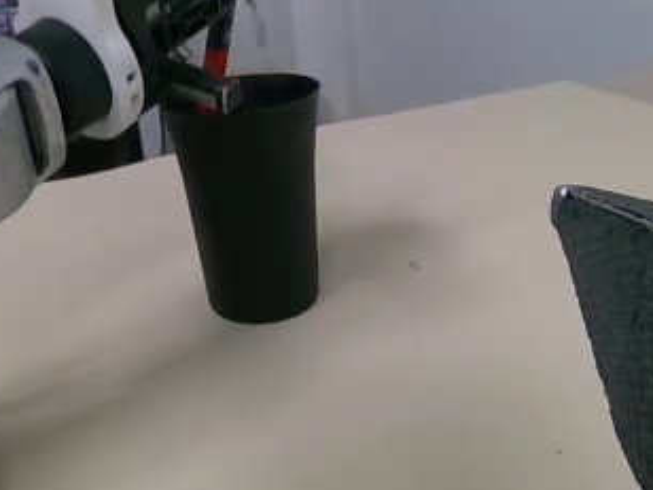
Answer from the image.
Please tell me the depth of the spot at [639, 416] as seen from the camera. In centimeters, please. Around 9.2cm.
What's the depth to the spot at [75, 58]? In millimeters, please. Around 303mm.
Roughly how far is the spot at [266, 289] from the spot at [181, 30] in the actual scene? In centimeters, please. Around 14.3cm.
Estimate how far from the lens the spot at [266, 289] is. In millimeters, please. Around 428mm.
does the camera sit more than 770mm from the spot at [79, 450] No.
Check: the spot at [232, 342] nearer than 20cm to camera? No.
